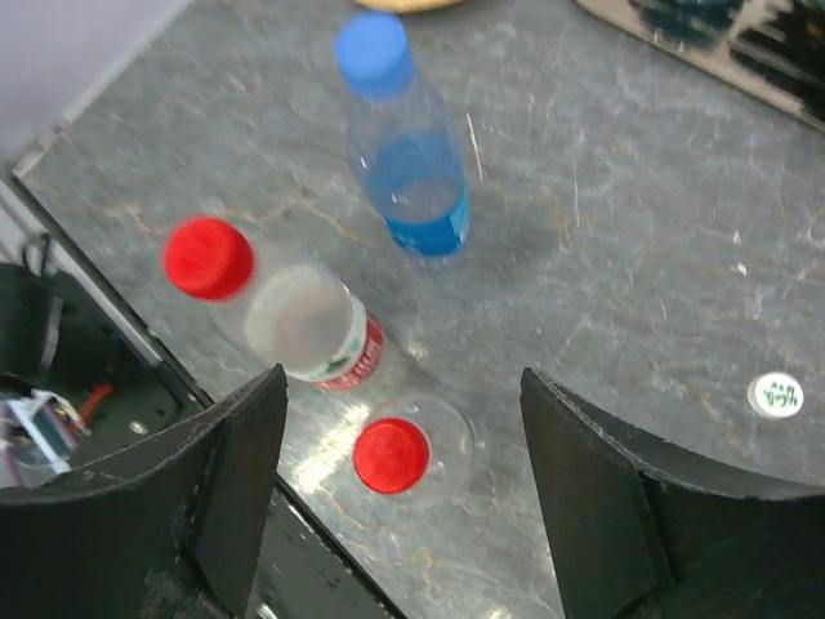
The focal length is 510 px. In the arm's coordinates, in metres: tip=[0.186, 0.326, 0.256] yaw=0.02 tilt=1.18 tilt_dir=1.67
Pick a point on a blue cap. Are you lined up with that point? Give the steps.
Blue cap: at (374, 57)
Going straight down, the gripper lands at: (452, 421)
Offset right in the picture ~ -0.015 m
Offset up in the picture ~ 0.139 m
Picture right, in the arm's axes = (cos(yaw), sin(yaw)) = (cos(0.02), sin(0.02)) = (1.000, 0.020)
Picture up, in the arm's axes = (-sin(yaw), cos(yaw)) = (-0.020, 1.000)
Move = offset right * picture right + offset up * picture up = -0.015 * (1.000, 0.020) + 0.139 * (-0.020, 1.000) = (-0.018, 0.139) m
Goal = tip + move = (0.186, 0.326) + (-0.018, 0.139) = (0.168, 0.465) m
Distance to move = sqrt((-0.018)**2 + 0.139**2) = 0.140 m
Lined up (within 0.02 m)? 0.140 >= 0.02, so no
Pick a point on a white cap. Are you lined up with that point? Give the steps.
White cap: at (775, 392)
Going straight down, the gripper lands at: (452, 421)
Offset right in the picture ~ 0.209 m
Offset up in the picture ~ 0.021 m
Picture right, in the arm's axes = (cos(yaw), sin(yaw)) = (cos(0.02), sin(0.02)) = (1.000, 0.020)
Picture up, in the arm's axes = (-sin(yaw), cos(yaw)) = (-0.020, 1.000)
Move = offset right * picture right + offset up * picture up = 0.209 * (1.000, 0.020) + 0.021 * (-0.020, 1.000) = (0.209, 0.025) m
Goal = tip + move = (0.186, 0.326) + (0.209, 0.025) = (0.395, 0.351) m
Distance to move = sqrt(0.209**2 + 0.025**2) = 0.210 m
Lined up (within 0.02 m)? 0.210 >= 0.02, so no
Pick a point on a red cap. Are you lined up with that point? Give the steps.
Red cap: at (208, 257)
Going straight down, the gripper lands at: (452, 421)
Offset right in the picture ~ -0.077 m
Offset up in the picture ~ 0.052 m
Picture right, in the arm's axes = (cos(yaw), sin(yaw)) = (cos(0.02), sin(0.02)) = (1.000, 0.020)
Picture up, in the arm's axes = (-sin(yaw), cos(yaw)) = (-0.020, 1.000)
Move = offset right * picture right + offset up * picture up = -0.077 * (1.000, 0.020) + 0.052 * (-0.020, 1.000) = (-0.078, 0.050) m
Goal = tip + move = (0.186, 0.326) + (-0.078, 0.050) = (0.108, 0.376) m
Distance to move = sqrt((-0.078)**2 + 0.050**2) = 0.093 m
Lined up (within 0.02 m)? 0.093 >= 0.02, so no
